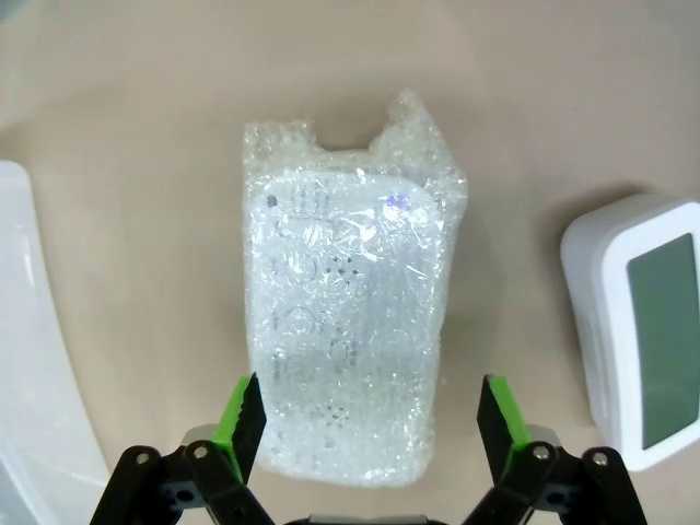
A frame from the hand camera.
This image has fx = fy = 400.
What's farther from the viewpoint: the surface at (272, 353) or the surface at (153, 252)? -> It's the surface at (153, 252).
How far does the camera sit from the surface at (171, 382) in centimeters? -> I'd say 23.3 centimetres.
Distance, the surface at (171, 382) to the surface at (525, 196) in centimeters? -> About 23.4 centimetres apart.
How far away does the surface at (688, 293) sit from the point where this was shot in centimeters? -> It's roughly 13.1 centimetres from the lens.
